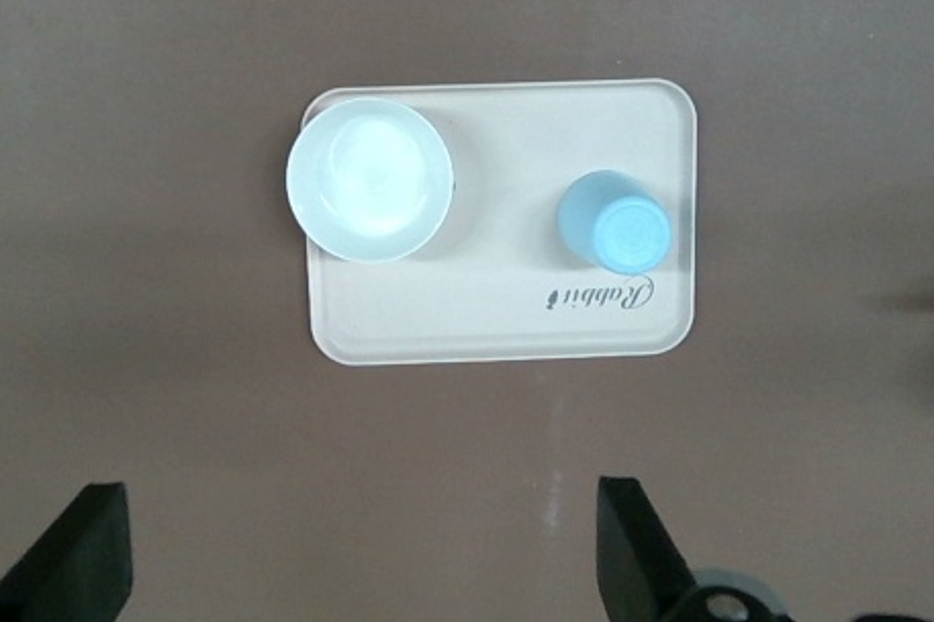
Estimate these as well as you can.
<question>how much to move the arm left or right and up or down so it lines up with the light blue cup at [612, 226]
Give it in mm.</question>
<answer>right by 142 millimeters / up by 8 millimeters</answer>
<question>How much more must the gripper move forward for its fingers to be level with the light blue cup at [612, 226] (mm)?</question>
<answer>378 millimeters</answer>
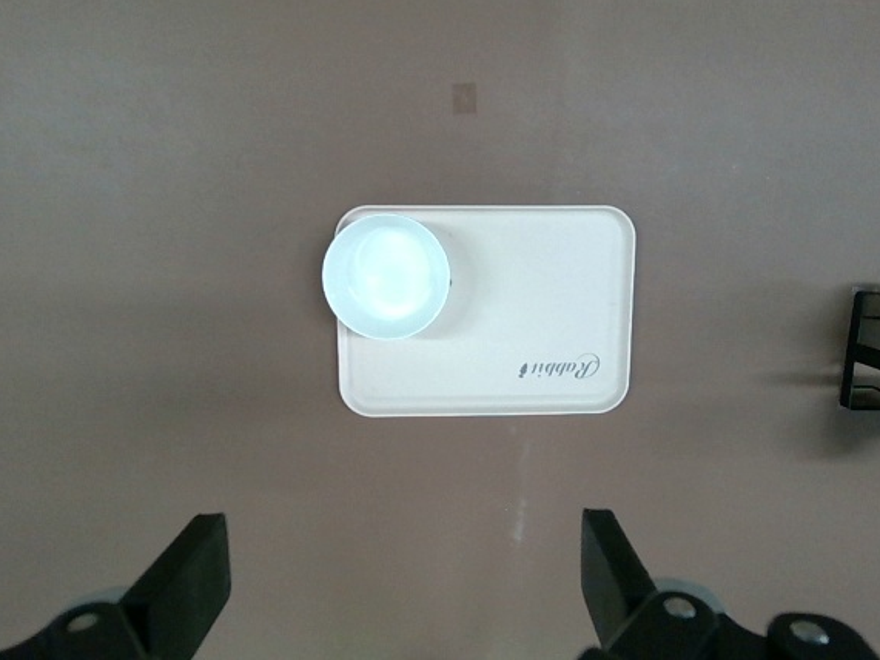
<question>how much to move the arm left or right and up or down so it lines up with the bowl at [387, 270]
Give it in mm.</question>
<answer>left by 48 millimeters / up by 50 millimeters</answer>
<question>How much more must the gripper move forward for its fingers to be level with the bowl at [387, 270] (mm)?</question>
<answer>436 millimeters</answer>
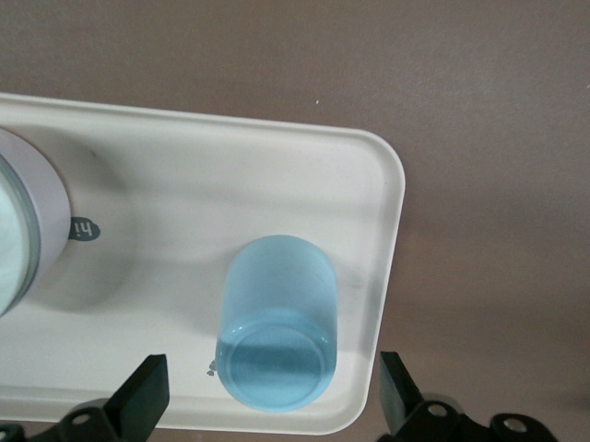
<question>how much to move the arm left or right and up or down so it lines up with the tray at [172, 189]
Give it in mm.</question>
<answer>left by 67 millimeters / up by 79 millimeters</answer>
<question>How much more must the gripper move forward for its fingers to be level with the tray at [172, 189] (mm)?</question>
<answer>62 millimeters</answer>
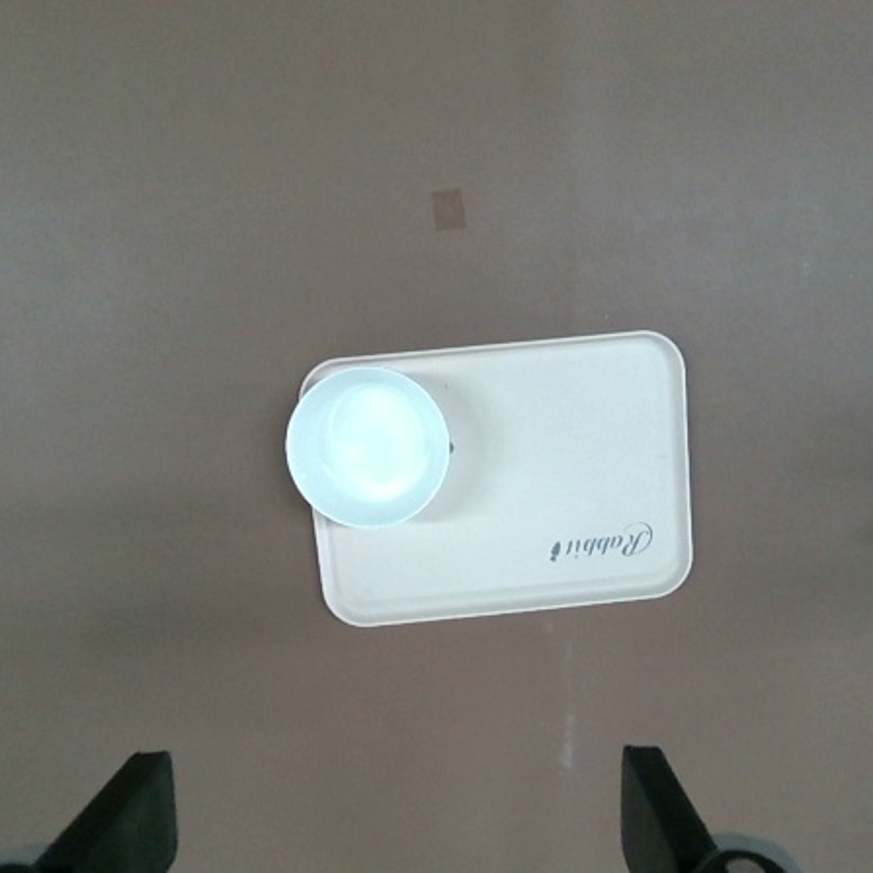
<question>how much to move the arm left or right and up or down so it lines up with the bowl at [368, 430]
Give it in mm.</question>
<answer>left by 53 millimeters / up by 61 millimeters</answer>
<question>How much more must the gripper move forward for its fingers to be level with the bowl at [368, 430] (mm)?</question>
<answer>429 millimeters</answer>
